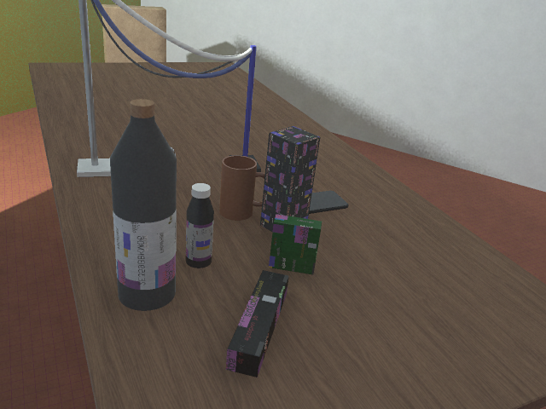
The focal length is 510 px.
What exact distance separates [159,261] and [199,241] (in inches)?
4.79

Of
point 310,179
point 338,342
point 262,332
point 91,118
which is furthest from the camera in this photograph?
point 91,118

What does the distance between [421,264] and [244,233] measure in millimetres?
344

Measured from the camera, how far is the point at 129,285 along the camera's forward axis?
0.75 metres

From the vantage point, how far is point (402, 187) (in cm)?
124.9

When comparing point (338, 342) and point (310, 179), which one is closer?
point (338, 342)

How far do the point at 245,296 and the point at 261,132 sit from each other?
2.486ft

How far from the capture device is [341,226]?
3.460ft

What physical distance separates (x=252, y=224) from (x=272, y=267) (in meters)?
0.15

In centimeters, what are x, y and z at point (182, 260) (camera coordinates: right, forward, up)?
(-15.9, 89.6, -9.8)

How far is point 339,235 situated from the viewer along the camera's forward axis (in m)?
1.02

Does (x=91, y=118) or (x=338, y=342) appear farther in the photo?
(x=91, y=118)

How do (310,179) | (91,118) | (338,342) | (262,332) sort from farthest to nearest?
(91,118)
(310,179)
(338,342)
(262,332)

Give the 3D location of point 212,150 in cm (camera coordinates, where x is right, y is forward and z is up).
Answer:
(-16.0, 133.8, 14.2)

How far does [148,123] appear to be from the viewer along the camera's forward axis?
66.4 cm

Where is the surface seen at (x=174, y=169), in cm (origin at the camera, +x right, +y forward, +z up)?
(-13.5, 70.0, 4.8)

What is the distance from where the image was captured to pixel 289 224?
853 millimetres

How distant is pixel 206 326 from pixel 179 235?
0.26m

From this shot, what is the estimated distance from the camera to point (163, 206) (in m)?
0.70

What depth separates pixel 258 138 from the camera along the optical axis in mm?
1446

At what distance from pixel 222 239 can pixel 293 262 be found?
0.16 metres

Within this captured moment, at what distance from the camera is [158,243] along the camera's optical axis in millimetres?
725
